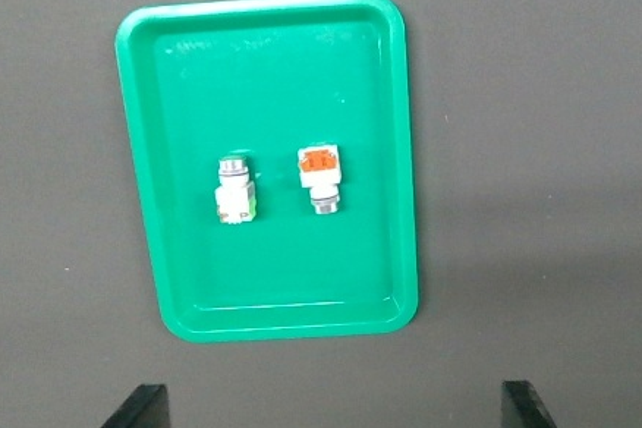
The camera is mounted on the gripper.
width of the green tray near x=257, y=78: 0.266 meters
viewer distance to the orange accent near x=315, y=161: 0.539 meters
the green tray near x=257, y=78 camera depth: 0.548 meters
